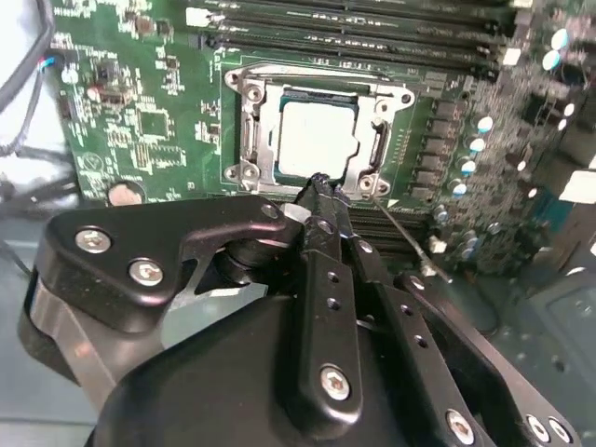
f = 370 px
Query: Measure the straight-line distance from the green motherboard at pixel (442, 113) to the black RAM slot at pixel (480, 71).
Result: 2.6cm
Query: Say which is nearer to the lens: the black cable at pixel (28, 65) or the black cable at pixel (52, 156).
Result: the black cable at pixel (28, 65)
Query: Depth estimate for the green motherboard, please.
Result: 19.9cm
